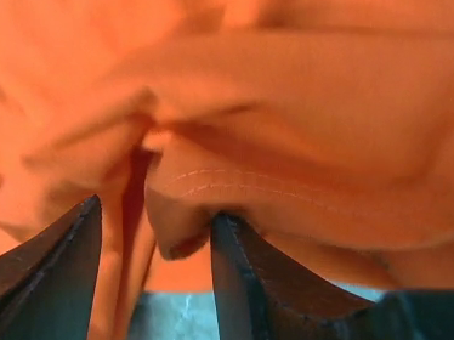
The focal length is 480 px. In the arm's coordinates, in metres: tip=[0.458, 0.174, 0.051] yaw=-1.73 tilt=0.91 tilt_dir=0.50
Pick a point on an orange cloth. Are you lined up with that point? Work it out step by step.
Orange cloth: pixel (300, 47)
Where the gripper would land, going straight down: (154, 211)
Offset right in the image ≈ 0.038 m
Offset up in the image ≈ 0.050 m
Image right, in the arm's axes = (cos(yaw), sin(yaw)) = (cos(-1.73), sin(-1.73)) = (-0.159, -0.987)
Image up, in the arm's axes = (-sin(yaw), cos(yaw)) = (0.987, -0.159)
Move = offset right × image right + offset up × image up = 0.038 × (-0.159, -0.987) + 0.050 × (0.987, -0.159) = (0.043, -0.045) m
Target = tip + move = (0.458, 0.174) + (0.043, -0.045) = (0.501, 0.129) m
Length of the move = √(0.043² + (-0.045)²) = 0.062 m
Lined up (within 0.02 m)? 0.062 ≥ 0.02, so no
